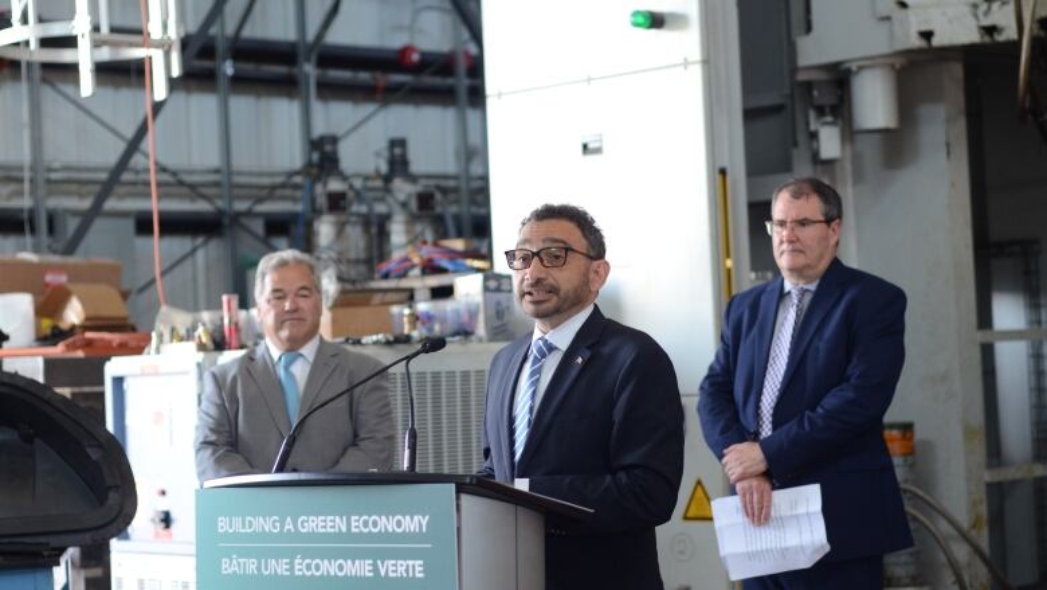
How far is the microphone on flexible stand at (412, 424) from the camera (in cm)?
284.4
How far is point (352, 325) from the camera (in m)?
5.67
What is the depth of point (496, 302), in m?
5.45
